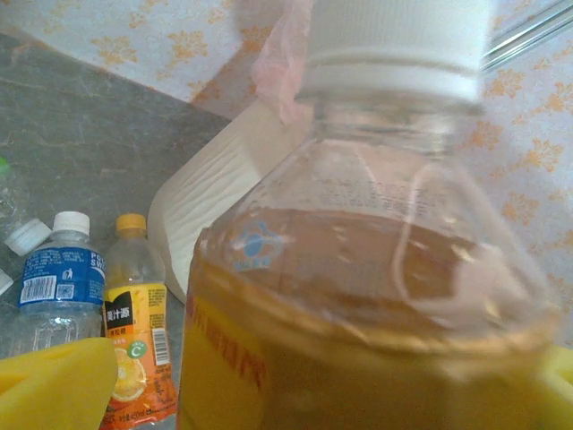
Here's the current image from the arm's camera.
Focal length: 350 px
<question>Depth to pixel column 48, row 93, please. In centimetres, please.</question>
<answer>approx. 40.3 cm</answer>
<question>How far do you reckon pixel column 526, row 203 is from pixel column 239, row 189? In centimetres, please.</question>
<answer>approx. 51.2 cm</answer>
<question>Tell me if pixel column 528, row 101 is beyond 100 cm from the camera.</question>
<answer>no</answer>
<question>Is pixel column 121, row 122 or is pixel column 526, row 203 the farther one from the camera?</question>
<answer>pixel column 526, row 203</answer>
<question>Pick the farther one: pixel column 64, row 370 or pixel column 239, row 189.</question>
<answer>pixel column 239, row 189</answer>
